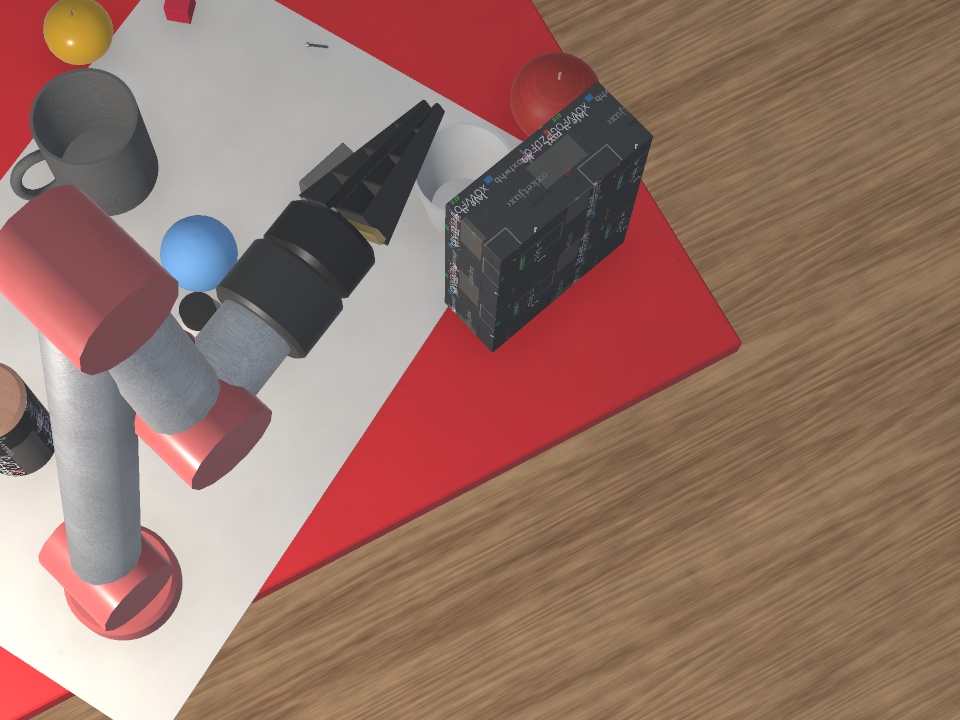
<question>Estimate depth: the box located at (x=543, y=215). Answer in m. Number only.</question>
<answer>1.27</answer>
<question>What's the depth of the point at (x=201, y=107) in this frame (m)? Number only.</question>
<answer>1.53</answer>
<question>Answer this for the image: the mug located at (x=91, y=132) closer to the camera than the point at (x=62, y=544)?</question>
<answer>No</answer>
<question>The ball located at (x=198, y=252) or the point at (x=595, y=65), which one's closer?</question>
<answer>ball located at (x=198, y=252)</answer>
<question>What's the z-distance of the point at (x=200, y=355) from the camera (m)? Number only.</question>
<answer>1.02</answer>
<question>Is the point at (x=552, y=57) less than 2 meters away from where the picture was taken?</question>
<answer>Yes</answer>
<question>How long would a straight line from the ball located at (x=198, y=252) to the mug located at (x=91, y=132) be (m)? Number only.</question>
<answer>0.19</answer>
